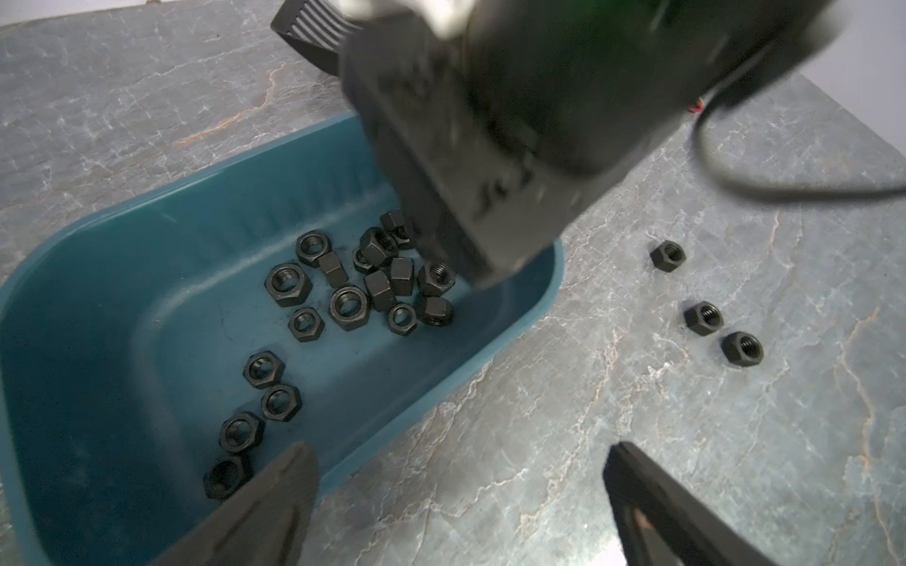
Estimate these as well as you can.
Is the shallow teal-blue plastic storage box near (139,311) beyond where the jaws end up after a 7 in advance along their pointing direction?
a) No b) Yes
a
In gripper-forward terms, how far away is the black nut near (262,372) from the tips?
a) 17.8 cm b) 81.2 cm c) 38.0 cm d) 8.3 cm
d
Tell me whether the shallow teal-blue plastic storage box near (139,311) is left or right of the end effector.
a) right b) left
b
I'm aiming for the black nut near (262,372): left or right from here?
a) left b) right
a
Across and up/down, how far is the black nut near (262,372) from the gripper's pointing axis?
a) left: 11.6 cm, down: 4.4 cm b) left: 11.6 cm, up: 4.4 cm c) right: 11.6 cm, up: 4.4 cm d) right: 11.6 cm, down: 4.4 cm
a
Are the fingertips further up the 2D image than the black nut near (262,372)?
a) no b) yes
a
